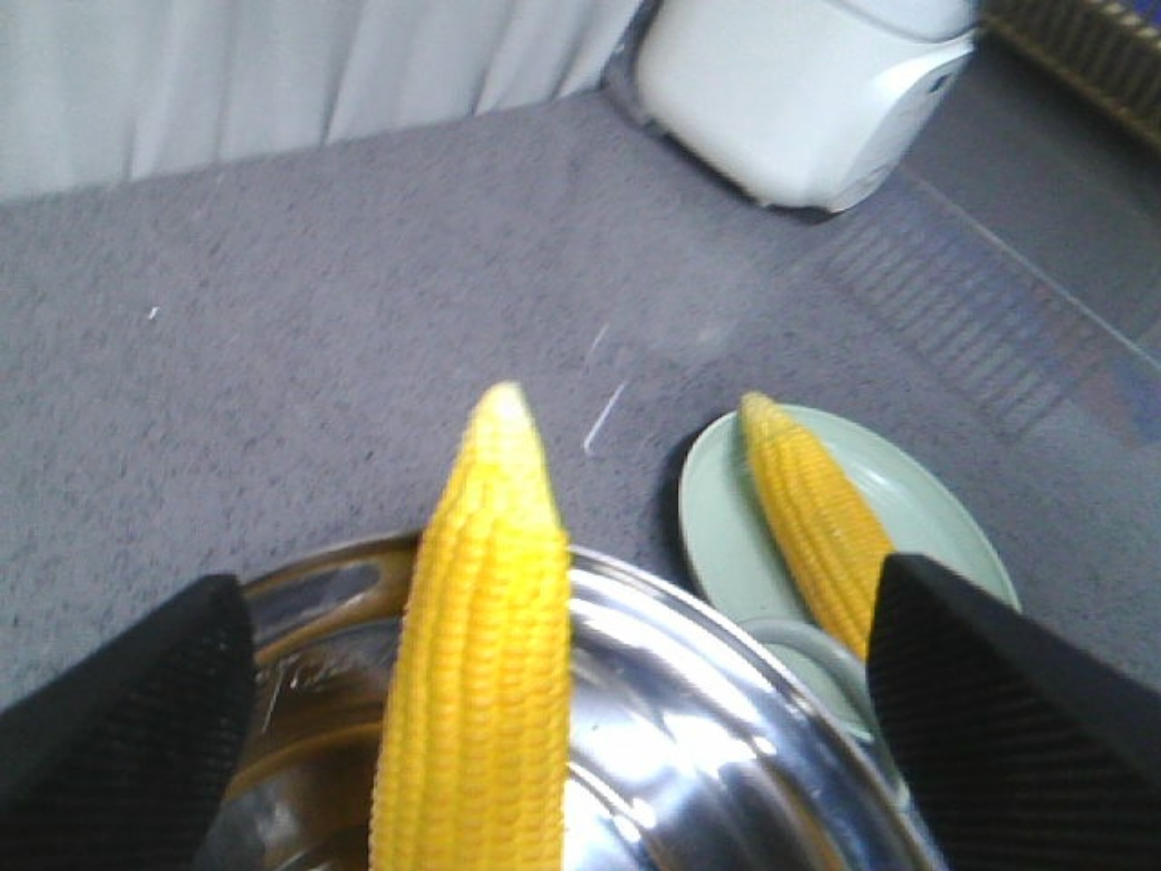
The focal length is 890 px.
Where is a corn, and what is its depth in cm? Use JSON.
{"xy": [474, 757], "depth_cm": 20.4}
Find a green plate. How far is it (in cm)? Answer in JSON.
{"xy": [735, 561], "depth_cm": 44.3}
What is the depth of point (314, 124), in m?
0.544
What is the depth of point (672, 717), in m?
0.264
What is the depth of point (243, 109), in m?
0.505
